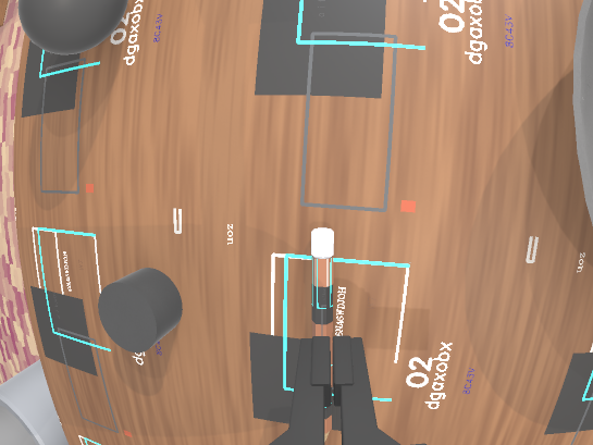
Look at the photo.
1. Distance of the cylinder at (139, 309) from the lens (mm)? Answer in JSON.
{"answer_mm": 155}
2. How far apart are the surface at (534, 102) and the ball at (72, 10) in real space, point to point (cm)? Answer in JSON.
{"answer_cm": 19.9}
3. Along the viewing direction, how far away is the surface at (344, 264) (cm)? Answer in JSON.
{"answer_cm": 15.8}
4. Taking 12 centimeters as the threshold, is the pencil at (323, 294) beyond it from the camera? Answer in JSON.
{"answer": true}
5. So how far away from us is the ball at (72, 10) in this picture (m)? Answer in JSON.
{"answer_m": 0.121}
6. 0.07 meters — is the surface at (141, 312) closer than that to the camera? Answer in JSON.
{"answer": false}
